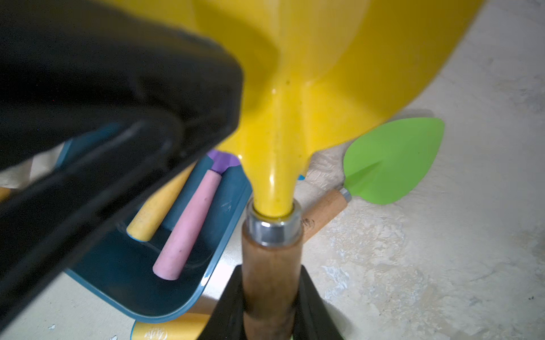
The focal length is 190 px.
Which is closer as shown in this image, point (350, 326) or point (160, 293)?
point (160, 293)

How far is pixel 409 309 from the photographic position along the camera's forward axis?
20.1 centimetres

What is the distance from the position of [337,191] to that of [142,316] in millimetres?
199

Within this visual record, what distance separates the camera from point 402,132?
20.6 cm

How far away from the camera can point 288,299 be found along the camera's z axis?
7.2cm

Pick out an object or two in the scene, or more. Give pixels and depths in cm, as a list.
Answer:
- storage box [118, 265]: 19.0 cm

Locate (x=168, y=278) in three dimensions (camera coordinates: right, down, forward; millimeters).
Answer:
(-93, 96, 179)

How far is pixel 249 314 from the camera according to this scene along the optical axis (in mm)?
75

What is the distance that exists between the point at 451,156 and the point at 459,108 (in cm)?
5.1

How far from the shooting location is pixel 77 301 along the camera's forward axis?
235 mm

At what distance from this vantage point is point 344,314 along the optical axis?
20.6 cm

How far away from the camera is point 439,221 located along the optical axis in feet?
0.667

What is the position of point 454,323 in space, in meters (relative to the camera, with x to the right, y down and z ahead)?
(0.191, 0.149, 0.197)

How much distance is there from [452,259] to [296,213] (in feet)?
0.778

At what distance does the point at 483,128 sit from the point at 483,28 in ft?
0.347

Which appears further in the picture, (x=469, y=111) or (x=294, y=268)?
(x=469, y=111)

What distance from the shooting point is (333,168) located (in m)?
0.215
